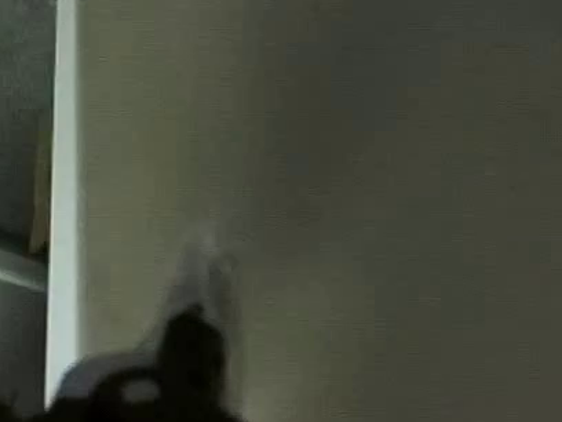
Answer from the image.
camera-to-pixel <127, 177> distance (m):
0.239
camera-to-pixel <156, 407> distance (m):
0.112
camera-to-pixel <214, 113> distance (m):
0.250
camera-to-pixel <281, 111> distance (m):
0.250
